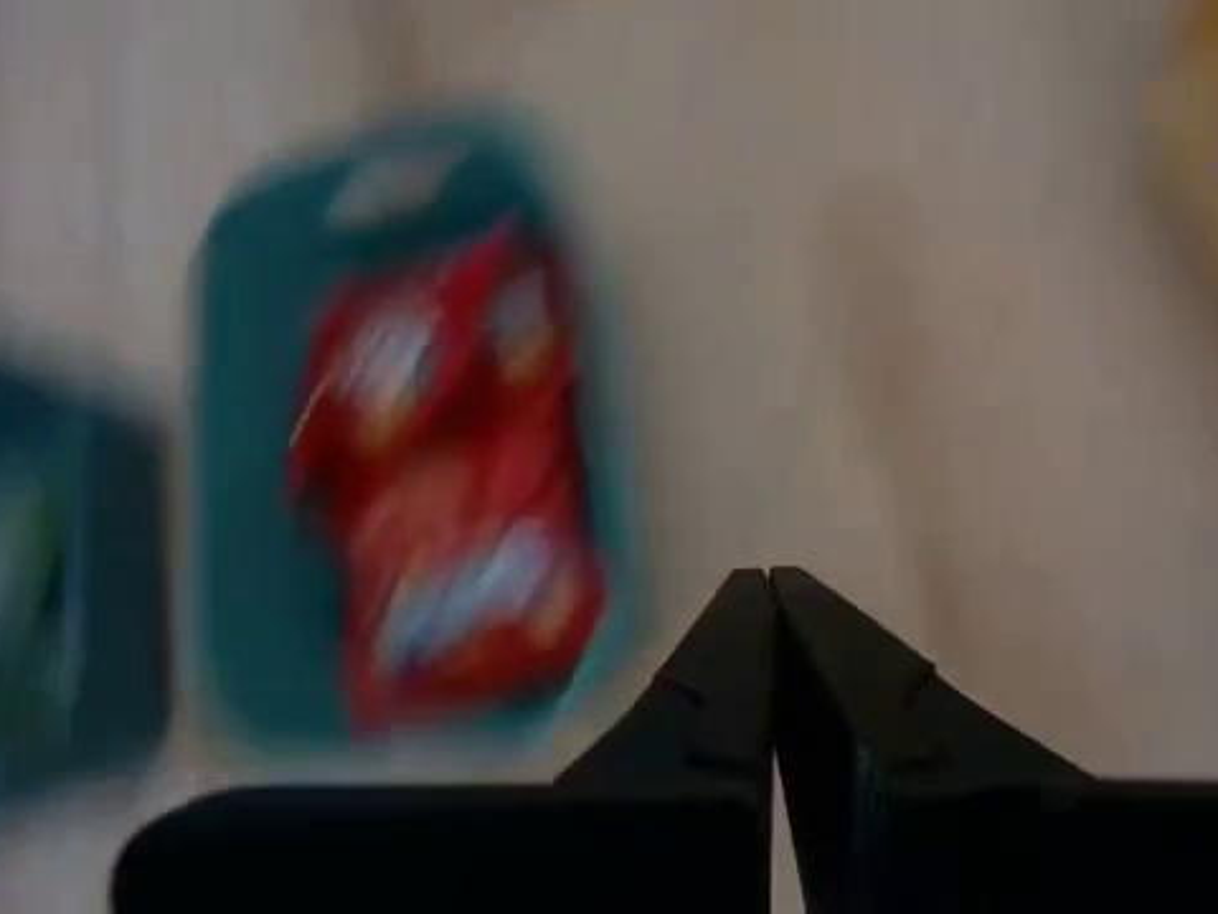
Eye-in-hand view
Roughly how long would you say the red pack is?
Roughly 110 mm at its longest.

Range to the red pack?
Roughly 203 mm from the viewpoint.

